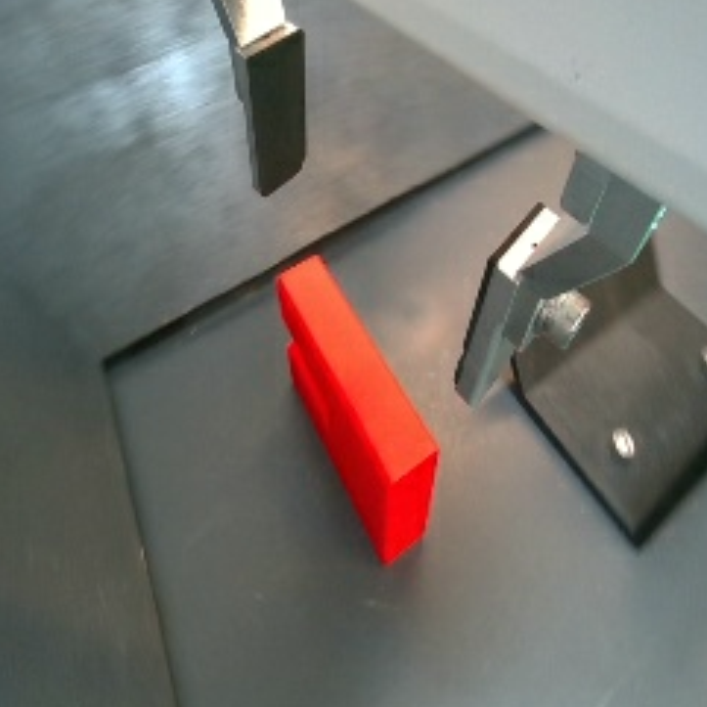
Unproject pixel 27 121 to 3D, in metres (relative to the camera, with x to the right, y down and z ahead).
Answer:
(-0.189, -0.101, 0.257)

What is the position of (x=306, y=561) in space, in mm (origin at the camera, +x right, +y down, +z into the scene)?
(-23, 76, 221)

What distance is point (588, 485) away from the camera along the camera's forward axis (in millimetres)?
236

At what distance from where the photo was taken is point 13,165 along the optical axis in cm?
25.5

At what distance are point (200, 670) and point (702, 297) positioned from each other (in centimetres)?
33.5

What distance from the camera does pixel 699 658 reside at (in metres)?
0.199

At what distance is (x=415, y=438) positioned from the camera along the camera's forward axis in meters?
0.181

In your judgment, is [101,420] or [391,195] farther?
[391,195]

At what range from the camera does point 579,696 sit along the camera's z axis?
0.192 m

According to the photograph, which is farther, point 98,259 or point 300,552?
point 98,259

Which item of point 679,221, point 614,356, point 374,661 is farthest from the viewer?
point 679,221

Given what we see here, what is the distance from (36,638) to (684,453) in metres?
0.297

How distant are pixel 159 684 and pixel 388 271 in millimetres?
223

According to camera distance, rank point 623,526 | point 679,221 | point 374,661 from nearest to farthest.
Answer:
point 374,661, point 623,526, point 679,221

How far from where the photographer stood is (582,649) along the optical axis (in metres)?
0.201

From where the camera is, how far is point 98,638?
6.99 inches

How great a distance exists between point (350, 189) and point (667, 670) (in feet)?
0.872

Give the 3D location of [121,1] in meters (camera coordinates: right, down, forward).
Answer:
(-0.143, -0.163, 0.275)

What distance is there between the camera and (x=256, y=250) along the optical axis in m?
0.305

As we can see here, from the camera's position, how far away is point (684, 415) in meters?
0.249

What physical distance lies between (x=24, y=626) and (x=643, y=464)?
27.8 centimetres

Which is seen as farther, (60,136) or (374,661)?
(60,136)

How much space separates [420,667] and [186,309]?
0.205 m
